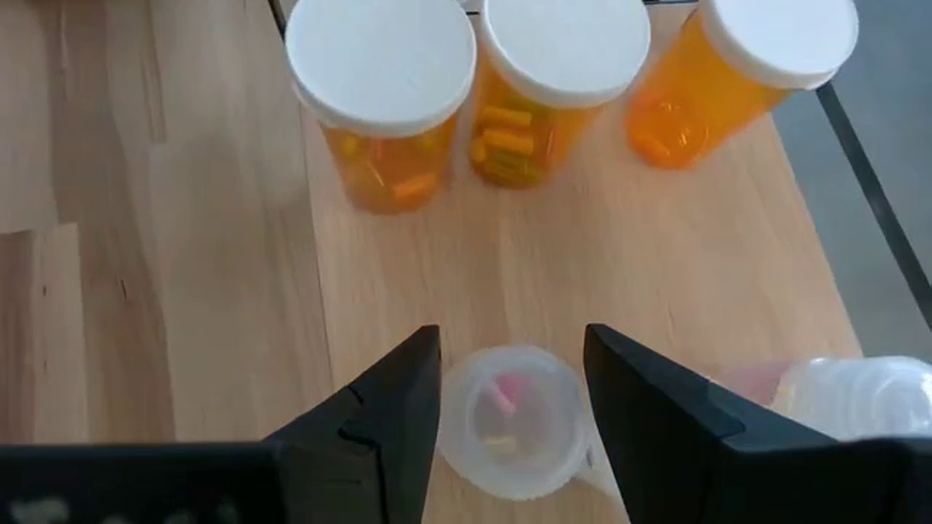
The bottle at (380, 53) sits 3.0 in from the gripper's fingertips.
